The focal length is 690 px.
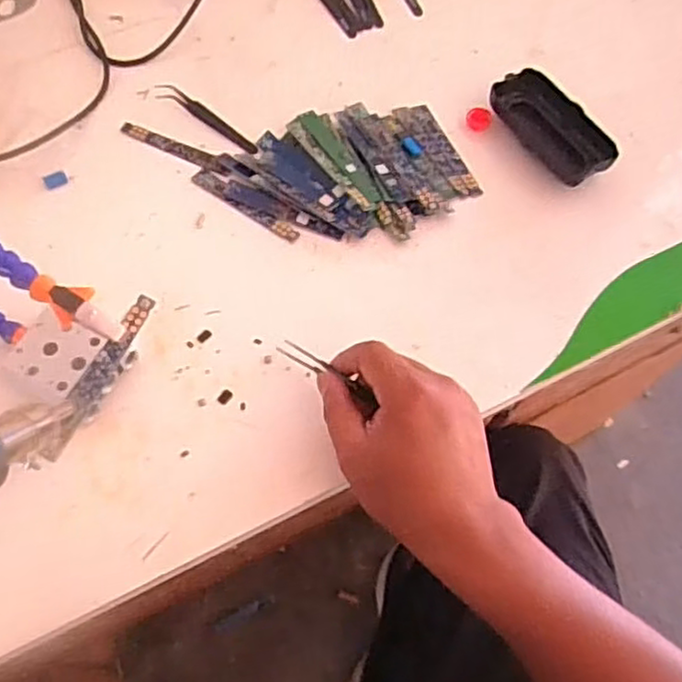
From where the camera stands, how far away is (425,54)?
61.3cm

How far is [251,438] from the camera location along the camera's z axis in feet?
1.495

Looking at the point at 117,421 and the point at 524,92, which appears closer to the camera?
the point at 117,421

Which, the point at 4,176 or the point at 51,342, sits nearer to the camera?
the point at 51,342

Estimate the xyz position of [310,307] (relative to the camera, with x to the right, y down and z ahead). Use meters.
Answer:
(-0.022, -0.025, 0.504)

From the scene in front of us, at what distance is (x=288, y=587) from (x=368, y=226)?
69.4 centimetres

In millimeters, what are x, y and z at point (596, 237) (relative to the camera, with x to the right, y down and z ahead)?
(192, -78, 525)

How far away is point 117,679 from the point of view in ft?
3.095

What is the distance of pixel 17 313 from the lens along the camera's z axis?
1.569 feet

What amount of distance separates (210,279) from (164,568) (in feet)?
0.669

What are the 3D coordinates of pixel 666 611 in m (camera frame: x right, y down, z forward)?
(0.484, 0.402, 1.046)

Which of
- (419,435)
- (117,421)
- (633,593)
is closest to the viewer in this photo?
(419,435)

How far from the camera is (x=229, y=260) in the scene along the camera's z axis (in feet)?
1.698

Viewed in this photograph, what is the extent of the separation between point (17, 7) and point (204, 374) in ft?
1.337

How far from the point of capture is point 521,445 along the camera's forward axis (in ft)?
1.979

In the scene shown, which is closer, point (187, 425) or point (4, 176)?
point (187, 425)

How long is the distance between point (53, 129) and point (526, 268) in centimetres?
39.0

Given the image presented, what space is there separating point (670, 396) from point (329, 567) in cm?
61.9

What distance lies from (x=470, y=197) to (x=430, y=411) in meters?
0.228

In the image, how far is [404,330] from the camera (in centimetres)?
49.7

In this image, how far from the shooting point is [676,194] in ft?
1.807

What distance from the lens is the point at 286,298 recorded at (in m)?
0.506

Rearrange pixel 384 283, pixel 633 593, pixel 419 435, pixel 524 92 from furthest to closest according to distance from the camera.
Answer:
pixel 633 593 → pixel 524 92 → pixel 384 283 → pixel 419 435
